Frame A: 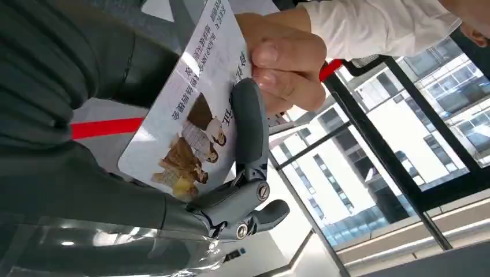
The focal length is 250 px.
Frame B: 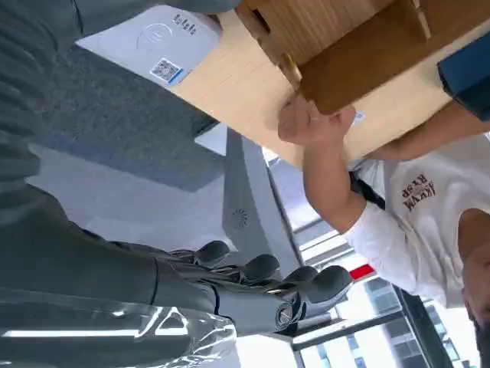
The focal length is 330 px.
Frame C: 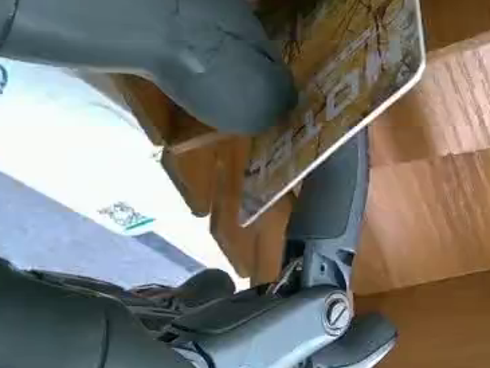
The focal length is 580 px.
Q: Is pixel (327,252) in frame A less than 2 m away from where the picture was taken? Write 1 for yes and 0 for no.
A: 0
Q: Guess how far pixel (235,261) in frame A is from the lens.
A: That's 3.34 m.
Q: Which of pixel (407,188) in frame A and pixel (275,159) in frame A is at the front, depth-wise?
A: Pixel (407,188) in frame A, it seems.
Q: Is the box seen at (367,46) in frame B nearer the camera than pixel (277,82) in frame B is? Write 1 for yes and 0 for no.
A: 1
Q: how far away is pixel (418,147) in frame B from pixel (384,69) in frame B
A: Roughly 0.45 m.
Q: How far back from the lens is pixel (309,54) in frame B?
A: Its depth is about 0.29 m.
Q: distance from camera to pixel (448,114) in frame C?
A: Its depth is about 0.18 m.
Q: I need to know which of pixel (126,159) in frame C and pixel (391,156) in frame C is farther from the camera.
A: It would be pixel (126,159) in frame C.
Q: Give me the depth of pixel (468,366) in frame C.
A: It's 0.22 m away.
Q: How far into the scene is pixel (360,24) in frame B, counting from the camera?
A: Looks like 0.28 m.
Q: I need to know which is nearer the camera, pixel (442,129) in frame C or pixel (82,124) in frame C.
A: Pixel (442,129) in frame C, I think.
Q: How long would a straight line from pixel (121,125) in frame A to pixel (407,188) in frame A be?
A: Roughly 3.02 m.
